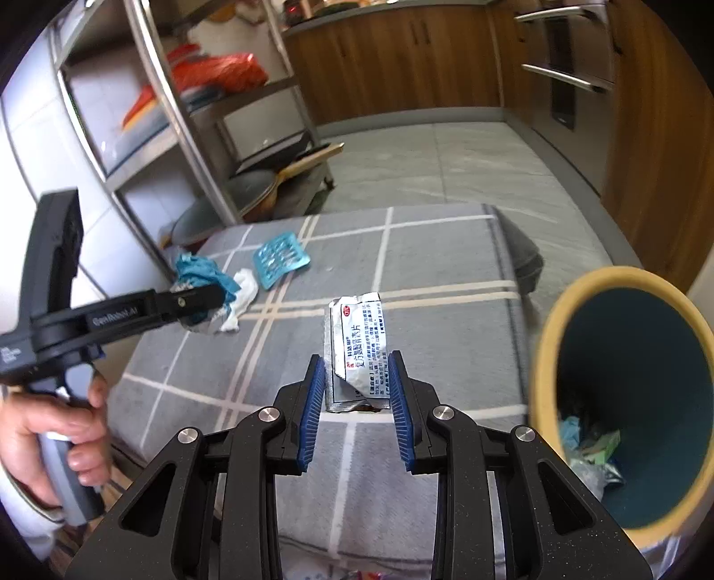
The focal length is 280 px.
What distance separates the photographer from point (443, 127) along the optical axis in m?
1.246

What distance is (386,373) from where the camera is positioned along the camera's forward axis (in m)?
0.118

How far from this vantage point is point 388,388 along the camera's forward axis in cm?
11.6

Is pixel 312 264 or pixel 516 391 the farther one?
pixel 312 264

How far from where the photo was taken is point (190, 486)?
0.046 meters

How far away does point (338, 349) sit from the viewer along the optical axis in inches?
4.87

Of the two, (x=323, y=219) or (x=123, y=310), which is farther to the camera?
(x=323, y=219)

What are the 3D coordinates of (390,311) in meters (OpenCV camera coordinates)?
(0.032, 0.015, 0.264)

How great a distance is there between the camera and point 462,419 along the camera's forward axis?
7.2 centimetres

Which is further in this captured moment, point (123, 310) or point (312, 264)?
point (312, 264)

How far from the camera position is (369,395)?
4.50 inches

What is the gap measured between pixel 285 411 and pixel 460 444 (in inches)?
2.14

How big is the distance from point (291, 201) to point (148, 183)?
45.5 cm

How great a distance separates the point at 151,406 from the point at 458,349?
353 mm

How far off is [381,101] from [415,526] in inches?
67.23

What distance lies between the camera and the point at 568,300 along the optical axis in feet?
0.585

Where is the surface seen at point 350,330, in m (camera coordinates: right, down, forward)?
(-0.003, 0.016, 0.128)

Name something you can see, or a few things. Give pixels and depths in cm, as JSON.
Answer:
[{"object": "silver medicine sachet", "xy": [359, 339], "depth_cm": 12.6}, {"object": "metal shelf rack", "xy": [179, 116], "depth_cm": 30.8}]
